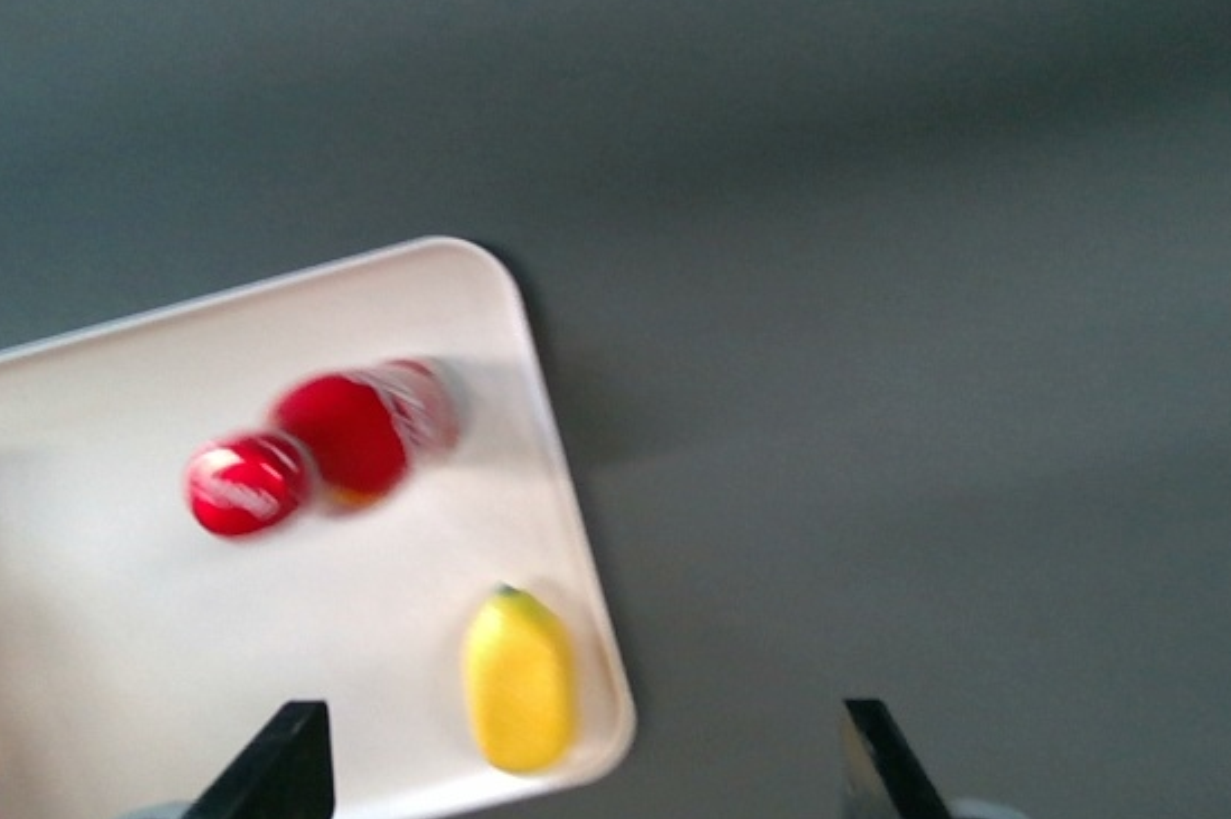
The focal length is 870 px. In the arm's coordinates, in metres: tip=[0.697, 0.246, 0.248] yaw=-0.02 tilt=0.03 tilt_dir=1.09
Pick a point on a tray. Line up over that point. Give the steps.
Tray: at (108, 556)
Where the gripper would land: (604, 481)
Error right in the image: about -0.235 m
Error up in the image: about -0.031 m
Image right, in the arm's axes = (cos(yaw), sin(yaw)) = (cos(-0.02), sin(-0.02)) = (1.000, -0.020)
Image up, in the arm's axes = (-sin(yaw), cos(yaw)) = (0.020, 1.000)
Move = error right * image right + error up * image up = -0.235 * (1.000, -0.020) + (-0.031) * (0.020, 1.000) = (-0.236, -0.026) m
New position = tip + move = (0.697, 0.246) + (-0.236, -0.026) = (0.461, 0.220) m
Length of the move = sqrt((-0.236)^2 + (-0.026)^2) = 0.237 m
Lined up to begin with (within 0.02 m)? 0.237 >= 0.02, so no
